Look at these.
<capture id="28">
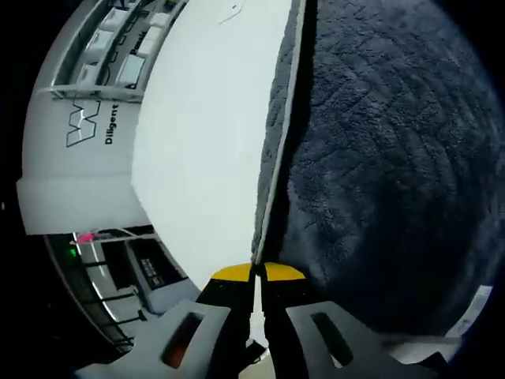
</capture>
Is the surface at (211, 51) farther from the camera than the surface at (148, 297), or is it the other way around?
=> The more distant is the surface at (148, 297).
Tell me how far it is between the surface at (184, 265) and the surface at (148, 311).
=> About 1735 millimeters.
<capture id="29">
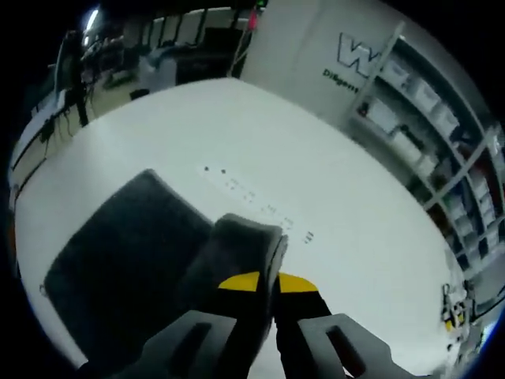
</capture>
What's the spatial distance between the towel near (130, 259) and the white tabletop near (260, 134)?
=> Estimated: 414 millimeters.
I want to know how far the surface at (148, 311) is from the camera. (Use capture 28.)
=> The surface at (148, 311) sits about 1124 millimeters away.
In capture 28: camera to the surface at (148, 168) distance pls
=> It's roughly 396 millimeters from the lens.
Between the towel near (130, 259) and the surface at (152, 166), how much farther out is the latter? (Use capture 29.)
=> 113 millimeters.
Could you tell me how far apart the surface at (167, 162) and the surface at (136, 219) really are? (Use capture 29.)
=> Roughly 140 millimeters in a straight line.
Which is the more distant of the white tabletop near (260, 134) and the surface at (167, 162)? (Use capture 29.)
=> It would be the white tabletop near (260, 134).
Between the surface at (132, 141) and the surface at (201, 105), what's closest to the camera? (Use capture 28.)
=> The surface at (201, 105), it seems.
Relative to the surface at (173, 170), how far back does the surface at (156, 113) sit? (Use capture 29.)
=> I'd say 94 millimeters.
